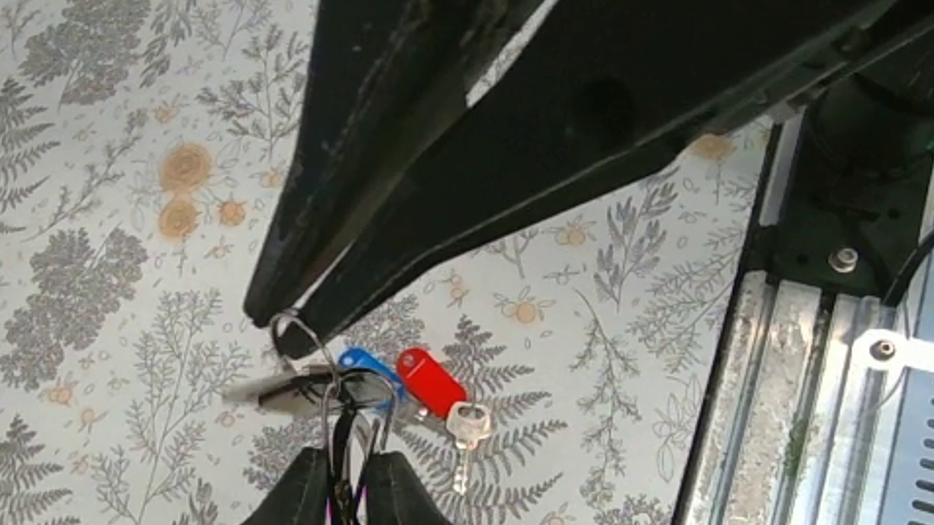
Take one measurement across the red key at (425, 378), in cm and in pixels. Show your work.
Actual span: about 4.2 cm
Opposite edges: (401, 354), (453, 405)
Span in pixels = sqrt((453 - 401)^2 + (405 - 354)^2) = 73 px
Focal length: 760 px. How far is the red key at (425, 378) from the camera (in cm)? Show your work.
Distance = focal length * actual span / span in pixels = 760 * 4.2 / 73 = 43.7 cm
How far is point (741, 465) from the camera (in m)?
0.406
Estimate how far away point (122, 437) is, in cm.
48.2
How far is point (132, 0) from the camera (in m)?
0.601
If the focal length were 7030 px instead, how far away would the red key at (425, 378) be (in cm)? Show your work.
Distance = focal length * actual span / span in pixels = 7030 * 4.2 / 73 = 404.5 cm
